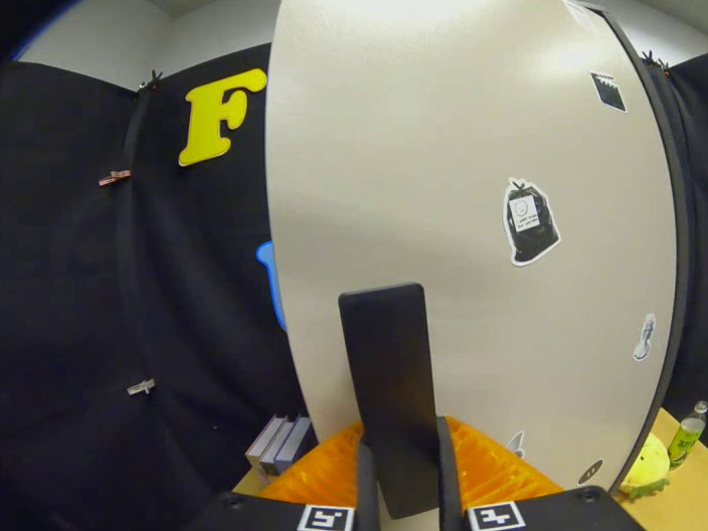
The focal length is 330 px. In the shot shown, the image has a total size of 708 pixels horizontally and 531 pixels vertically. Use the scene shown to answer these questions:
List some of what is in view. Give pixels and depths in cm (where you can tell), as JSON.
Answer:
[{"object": "wooden table", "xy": [702, 500]}, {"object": "yellow-green soft toy", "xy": [645, 470], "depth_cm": 27.5}, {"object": "flat black handle", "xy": [393, 391]}, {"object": "white shoe cabinet door", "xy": [456, 209]}, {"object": "small green bottle", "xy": [688, 434]}]

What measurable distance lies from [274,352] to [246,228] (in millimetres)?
342

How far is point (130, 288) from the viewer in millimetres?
745

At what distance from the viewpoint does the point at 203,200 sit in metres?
0.74

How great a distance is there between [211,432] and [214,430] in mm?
15

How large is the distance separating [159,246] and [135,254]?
0.09 meters

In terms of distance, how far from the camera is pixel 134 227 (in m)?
0.74

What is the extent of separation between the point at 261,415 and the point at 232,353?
0.690 feet

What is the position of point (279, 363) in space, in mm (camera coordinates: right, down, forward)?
(-191, 270, 765)

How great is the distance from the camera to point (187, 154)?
2.382 ft

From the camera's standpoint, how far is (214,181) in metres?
0.73

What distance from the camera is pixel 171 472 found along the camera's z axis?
69.2 cm

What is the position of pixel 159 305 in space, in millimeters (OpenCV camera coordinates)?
(-518, 108, 755)

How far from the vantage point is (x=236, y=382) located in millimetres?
769

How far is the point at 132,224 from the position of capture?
2.431 ft
